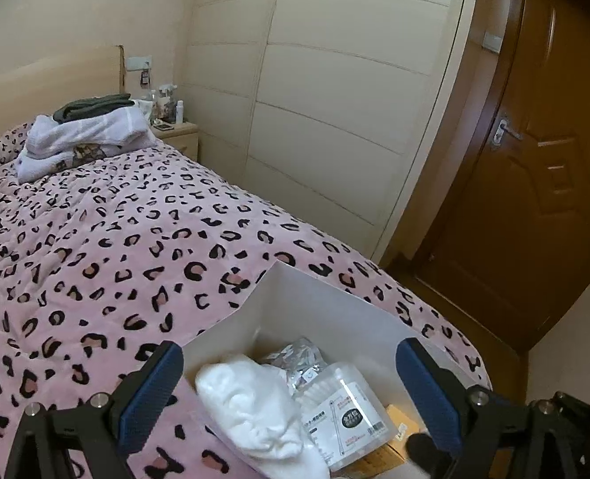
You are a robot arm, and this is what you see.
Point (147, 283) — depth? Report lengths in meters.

roughly 0.342 m

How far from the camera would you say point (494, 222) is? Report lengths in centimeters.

roughly 105.3 cm

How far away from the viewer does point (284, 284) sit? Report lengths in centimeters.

roughly 20.0 cm

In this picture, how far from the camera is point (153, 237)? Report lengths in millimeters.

roughly 425 mm

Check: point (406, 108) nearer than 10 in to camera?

nope

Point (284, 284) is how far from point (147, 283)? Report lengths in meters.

roughly 0.247 m

